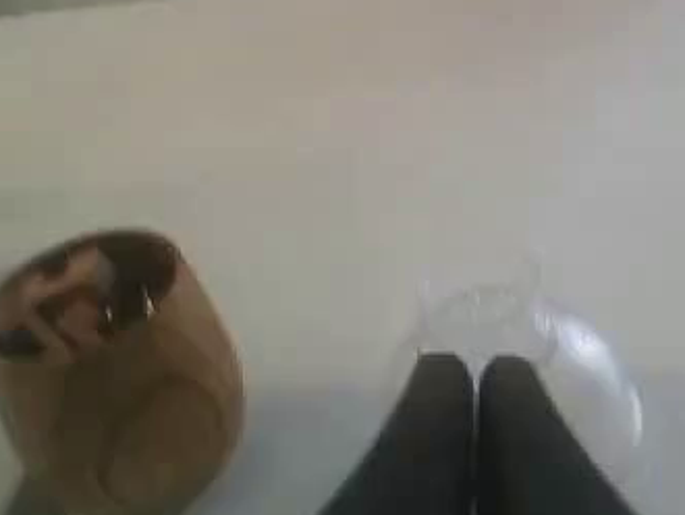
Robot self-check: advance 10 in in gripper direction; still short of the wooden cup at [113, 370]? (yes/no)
no
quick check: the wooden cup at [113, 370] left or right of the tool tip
Left, no doubt.
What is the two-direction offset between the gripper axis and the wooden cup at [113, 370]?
It's 3.9 in left and 3.2 in down.
